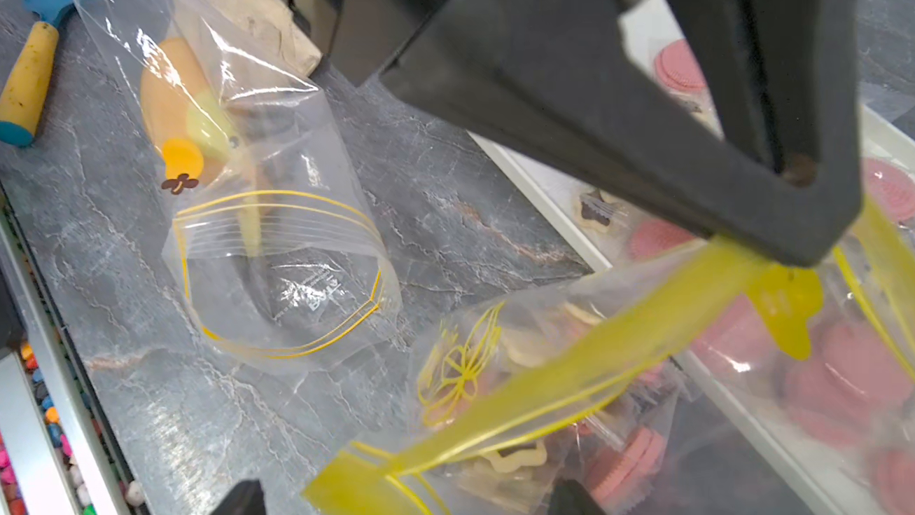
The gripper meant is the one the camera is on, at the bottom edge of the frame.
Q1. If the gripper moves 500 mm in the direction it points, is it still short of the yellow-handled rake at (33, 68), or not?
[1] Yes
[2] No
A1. [2]

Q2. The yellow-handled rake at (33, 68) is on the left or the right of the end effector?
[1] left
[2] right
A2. [1]

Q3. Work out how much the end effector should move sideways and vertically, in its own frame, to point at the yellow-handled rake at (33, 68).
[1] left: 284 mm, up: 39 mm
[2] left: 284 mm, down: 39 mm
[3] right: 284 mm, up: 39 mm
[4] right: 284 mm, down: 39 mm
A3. [1]

